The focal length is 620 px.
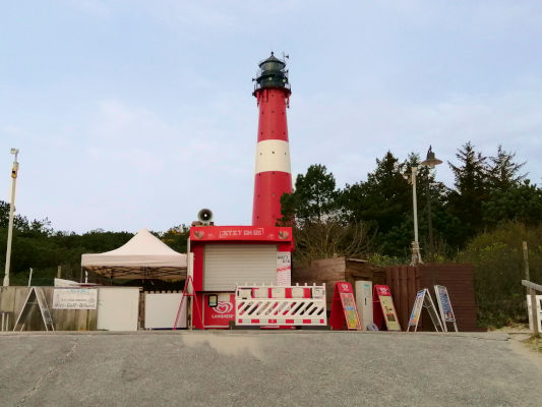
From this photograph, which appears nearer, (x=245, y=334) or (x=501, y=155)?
(x=245, y=334)

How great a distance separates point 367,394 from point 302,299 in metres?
6.77

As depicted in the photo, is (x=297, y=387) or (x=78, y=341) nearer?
(x=297, y=387)

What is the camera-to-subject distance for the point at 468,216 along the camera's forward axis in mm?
45582

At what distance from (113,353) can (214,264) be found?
833 centimetres

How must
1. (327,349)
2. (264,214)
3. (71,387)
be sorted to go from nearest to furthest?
(71,387) < (327,349) < (264,214)

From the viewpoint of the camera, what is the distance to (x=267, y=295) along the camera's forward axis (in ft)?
49.2

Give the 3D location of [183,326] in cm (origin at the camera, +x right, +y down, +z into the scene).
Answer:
(-229, 320, 1601)

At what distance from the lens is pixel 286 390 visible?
826cm

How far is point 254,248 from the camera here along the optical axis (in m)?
18.3

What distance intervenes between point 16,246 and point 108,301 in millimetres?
30644

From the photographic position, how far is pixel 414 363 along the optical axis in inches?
383

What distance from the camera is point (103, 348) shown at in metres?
10.1

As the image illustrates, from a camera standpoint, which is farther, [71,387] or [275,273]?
[275,273]

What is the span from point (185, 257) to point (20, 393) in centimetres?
848

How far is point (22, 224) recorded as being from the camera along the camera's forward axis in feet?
212

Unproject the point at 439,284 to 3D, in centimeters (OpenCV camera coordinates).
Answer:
(447, 214, 1654)

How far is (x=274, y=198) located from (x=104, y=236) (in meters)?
24.5

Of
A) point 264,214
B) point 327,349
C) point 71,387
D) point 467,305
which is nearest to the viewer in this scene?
point 71,387

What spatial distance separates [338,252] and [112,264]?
21.1 meters

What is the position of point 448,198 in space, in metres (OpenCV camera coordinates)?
(13.43, -0.34, 47.17)

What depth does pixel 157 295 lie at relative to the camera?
15.8 metres

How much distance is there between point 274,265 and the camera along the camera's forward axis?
1826 cm
